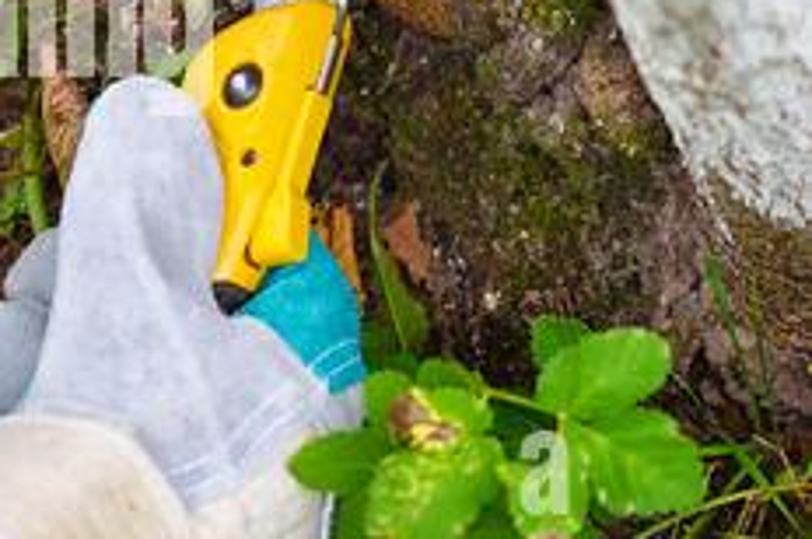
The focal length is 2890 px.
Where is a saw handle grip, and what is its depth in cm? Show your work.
Location: (267, 131)
Edge pixels: (243, 302), (285, 5)
Apparent size = √((285 - 243)² + (302 - 5)²) = 300 px
Physical size ≈ 8.9 cm
Distance = focal length · physical size / apparent size = 2890 · 8.9 / 300 = 85.7 cm
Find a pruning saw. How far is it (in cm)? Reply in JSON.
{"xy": [299, 5], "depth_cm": 86.5}
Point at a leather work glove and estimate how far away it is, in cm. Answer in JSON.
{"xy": [134, 372], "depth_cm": 79.7}
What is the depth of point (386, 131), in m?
0.996
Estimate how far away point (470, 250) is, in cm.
97.1
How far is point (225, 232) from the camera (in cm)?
84.8
